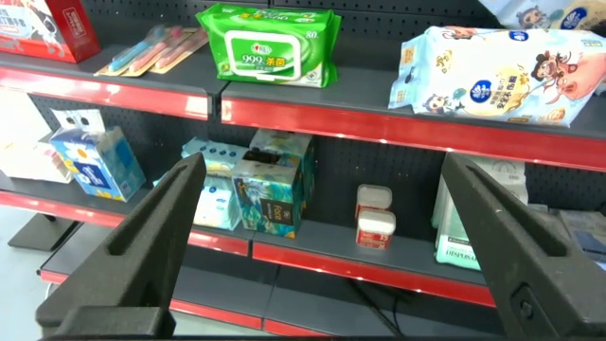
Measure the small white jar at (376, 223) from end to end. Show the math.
Real size ≈ 8.8 cm
Edges: (373, 247), (378, 209)
Size in the image = √((378 − 373)² + (247 − 209)²) = 38 px
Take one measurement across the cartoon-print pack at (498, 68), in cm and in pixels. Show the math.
Real size ≈ 11.0 cm
Edges: (495, 119), (502, 30)
Size in the image = √((502 − 495)² + (119 − 30)²) = 89 px
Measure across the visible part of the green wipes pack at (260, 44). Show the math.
Real size ≈ 18.6 cm
Edges: (210, 41), (332, 49)
Size in the image = √((332 − 210)² + (49 − 41)²) = 122 px
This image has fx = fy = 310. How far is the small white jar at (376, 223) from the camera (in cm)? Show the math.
Distance from the camera = focal length × real size ÷ size in the image = 310 × 8.8 ÷ 38 = 71.8 cm
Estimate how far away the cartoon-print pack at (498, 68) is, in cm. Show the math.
Distance from the camera = focal length × real size ÷ size in the image = 310 × 11.0 ÷ 89 = 38.3 cm
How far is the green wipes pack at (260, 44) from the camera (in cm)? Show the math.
Distance from the camera = focal length × real size ÷ size in the image = 310 × 18.6 ÷ 122 = 47.3 cm
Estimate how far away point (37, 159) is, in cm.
82.0
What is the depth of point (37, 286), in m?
1.131
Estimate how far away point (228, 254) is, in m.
1.062
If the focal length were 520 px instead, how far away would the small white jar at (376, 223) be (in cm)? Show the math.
Distance from the camera = focal length × real size ÷ size in the image = 520 × 8.8 ÷ 38 = 120.4 cm
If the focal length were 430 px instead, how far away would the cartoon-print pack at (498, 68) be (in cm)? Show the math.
Distance from the camera = focal length × real size ÷ size in the image = 430 × 11.0 ÷ 89 = 53.1 cm
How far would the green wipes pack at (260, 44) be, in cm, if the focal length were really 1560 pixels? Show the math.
Distance from the camera = focal length × real size ÷ size in the image = 1560 × 18.6 ÷ 122 = 237.8 cm
